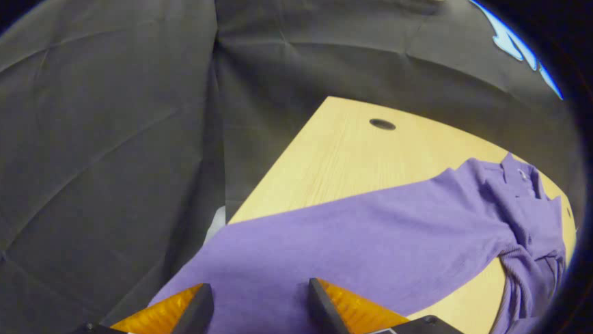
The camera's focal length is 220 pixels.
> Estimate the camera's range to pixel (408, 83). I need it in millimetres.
I'd say 538 mm.
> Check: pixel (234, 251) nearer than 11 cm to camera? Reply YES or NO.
NO.
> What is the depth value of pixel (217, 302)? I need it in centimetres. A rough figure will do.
Estimated at 12 cm.
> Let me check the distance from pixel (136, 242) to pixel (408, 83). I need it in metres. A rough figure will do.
They're about 1.02 m apart.
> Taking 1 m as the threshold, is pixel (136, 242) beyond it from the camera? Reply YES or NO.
NO.
